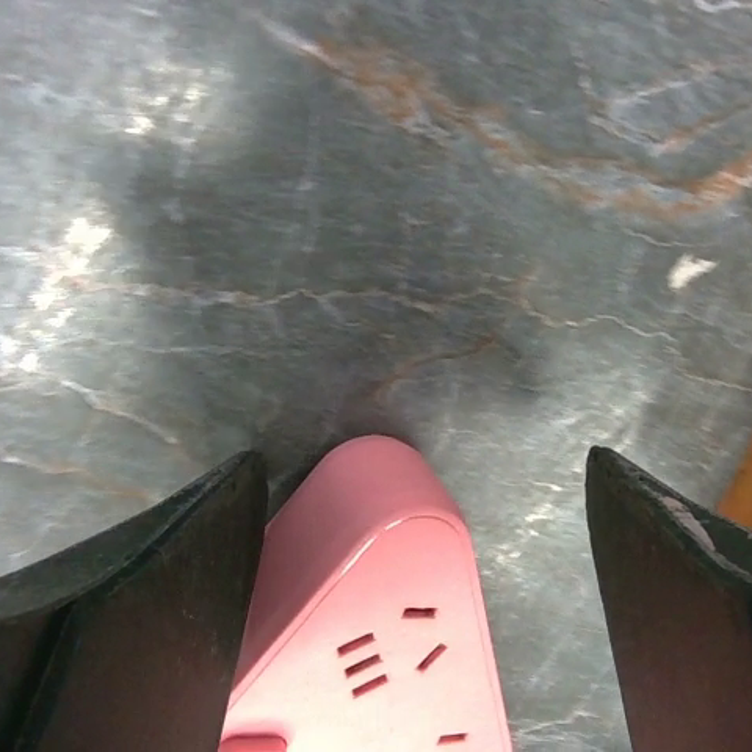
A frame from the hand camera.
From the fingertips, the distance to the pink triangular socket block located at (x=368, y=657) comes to 4.1cm.
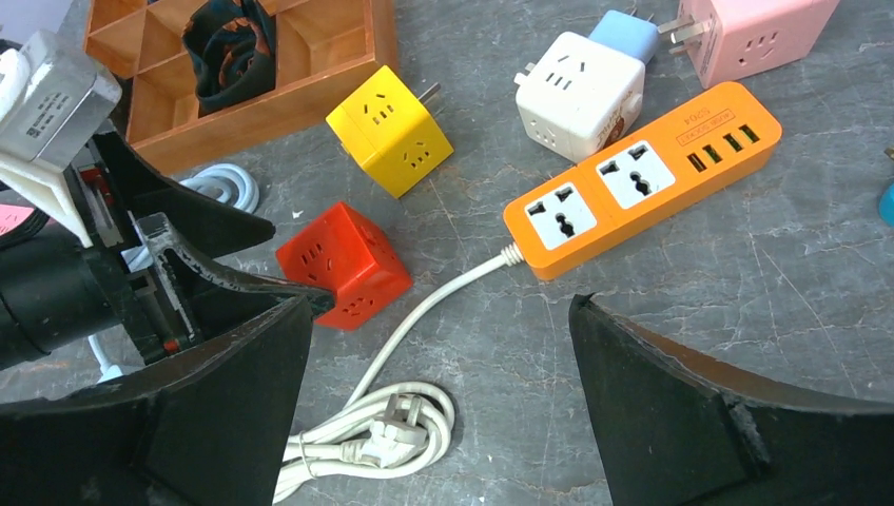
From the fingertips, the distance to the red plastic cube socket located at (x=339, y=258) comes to 15.3cm.
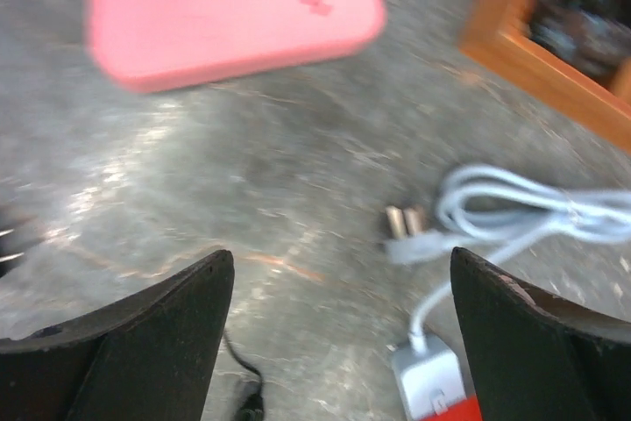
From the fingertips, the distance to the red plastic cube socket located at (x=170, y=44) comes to 11.6cm.
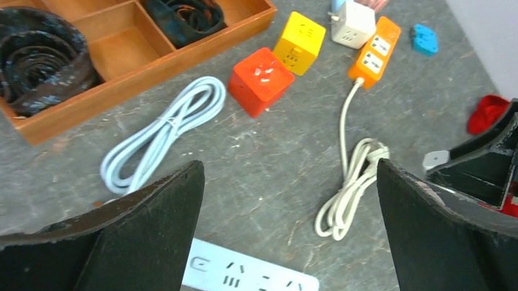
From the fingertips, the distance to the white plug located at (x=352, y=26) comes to 42.4cm.
